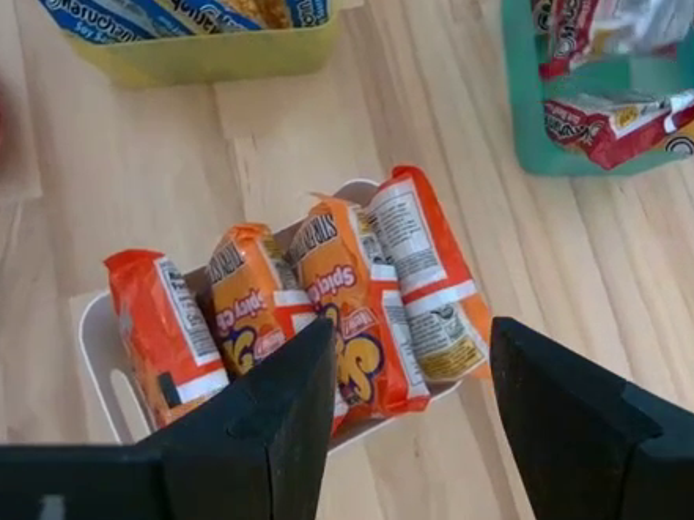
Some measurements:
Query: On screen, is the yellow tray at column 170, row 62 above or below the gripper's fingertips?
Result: In the image, the yellow tray at column 170, row 62 is above the gripper's fingertips.
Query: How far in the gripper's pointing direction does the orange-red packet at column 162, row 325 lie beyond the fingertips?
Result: About 10.6cm.
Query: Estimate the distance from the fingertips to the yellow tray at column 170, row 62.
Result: 33.1cm in a straight line.
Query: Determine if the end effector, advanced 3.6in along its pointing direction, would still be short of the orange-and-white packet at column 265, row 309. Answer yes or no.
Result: Yes
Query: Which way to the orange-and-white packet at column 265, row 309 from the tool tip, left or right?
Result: Left, no doubt.
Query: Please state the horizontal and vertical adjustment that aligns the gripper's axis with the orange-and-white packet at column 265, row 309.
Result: Go 6.4cm to the left and 6.1cm down.
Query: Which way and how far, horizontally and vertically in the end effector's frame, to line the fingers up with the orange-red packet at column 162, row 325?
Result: Shift 10.4cm to the left and 5.6cm down.
